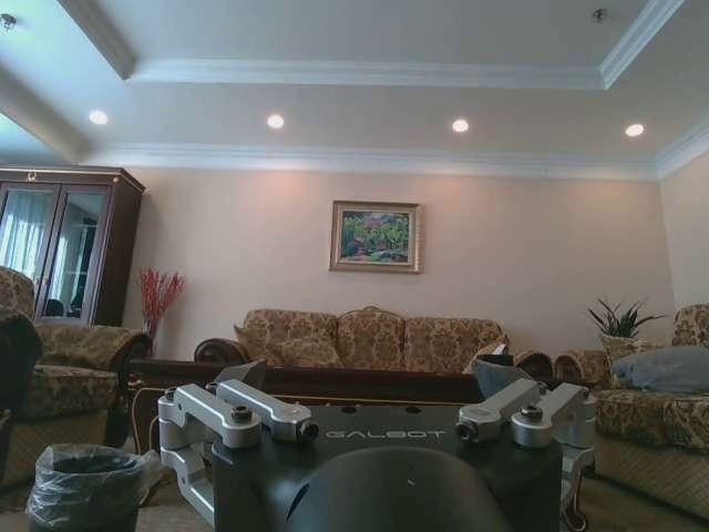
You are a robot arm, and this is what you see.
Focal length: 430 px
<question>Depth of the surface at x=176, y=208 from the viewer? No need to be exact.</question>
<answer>3.97 m.</answer>
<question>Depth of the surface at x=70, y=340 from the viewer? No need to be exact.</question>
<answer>2.23 m.</answer>
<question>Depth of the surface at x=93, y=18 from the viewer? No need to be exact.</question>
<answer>2.73 m.</answer>
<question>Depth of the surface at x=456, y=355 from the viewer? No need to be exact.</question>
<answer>3.24 m.</answer>
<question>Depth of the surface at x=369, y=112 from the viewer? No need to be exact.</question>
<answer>3.45 m.</answer>
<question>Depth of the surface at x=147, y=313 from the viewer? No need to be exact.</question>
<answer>3.56 m.</answer>
